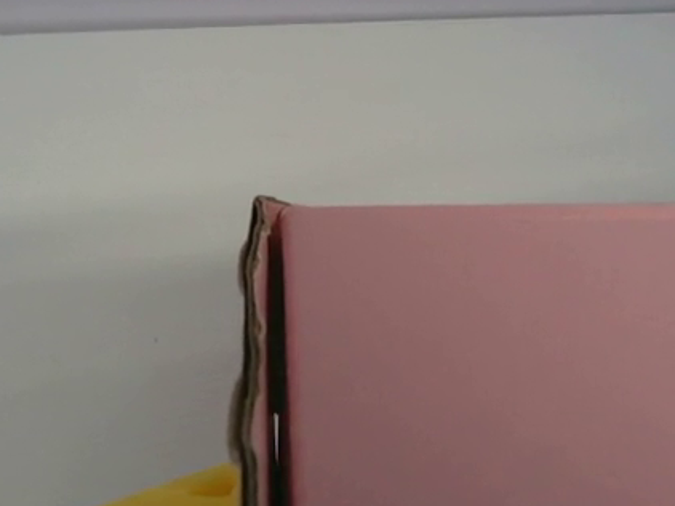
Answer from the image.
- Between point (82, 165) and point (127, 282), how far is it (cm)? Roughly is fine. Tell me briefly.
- 9 cm or so.
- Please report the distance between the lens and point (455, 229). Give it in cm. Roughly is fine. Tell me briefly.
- Roughly 7 cm from the viewpoint.
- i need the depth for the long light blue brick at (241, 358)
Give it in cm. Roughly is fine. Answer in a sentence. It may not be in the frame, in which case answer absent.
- absent
